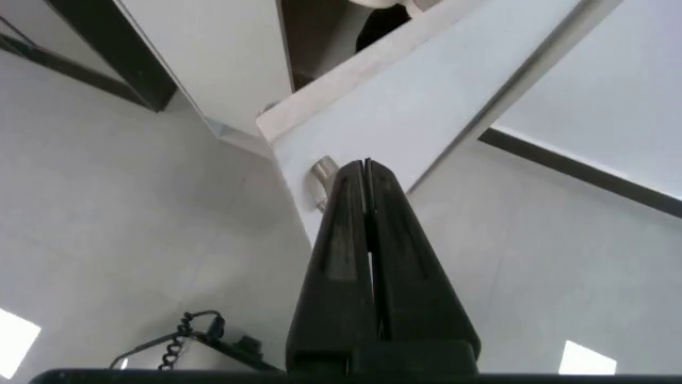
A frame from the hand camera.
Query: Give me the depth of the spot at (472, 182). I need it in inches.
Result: Approx. 40 inches
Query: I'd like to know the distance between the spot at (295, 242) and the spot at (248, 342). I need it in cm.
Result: Approx. 29 centimeters
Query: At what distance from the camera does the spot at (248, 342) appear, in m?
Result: Approx. 0.92 meters
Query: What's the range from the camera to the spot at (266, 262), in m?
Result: Approx. 0.96 meters
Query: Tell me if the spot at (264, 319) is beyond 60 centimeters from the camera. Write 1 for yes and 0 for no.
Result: 1
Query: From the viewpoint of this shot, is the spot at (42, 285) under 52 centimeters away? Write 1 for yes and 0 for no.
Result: 0
